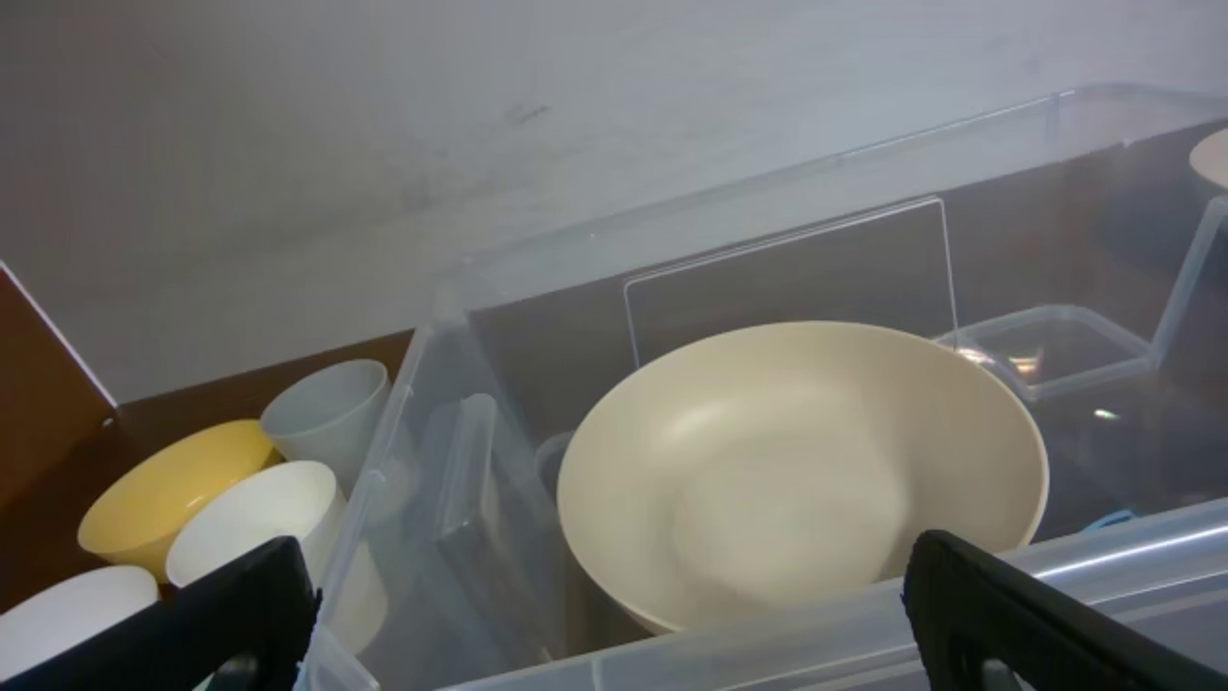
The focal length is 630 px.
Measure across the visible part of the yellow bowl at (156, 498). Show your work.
Actual size ≈ 11.4 cm
Opposite edges: (111, 561), (242, 421)
Size in pixels = √((242 − 111)² + (561 − 421)²) = 192 px
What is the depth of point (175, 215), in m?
0.578
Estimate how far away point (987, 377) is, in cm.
26.5
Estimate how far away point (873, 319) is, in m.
0.386
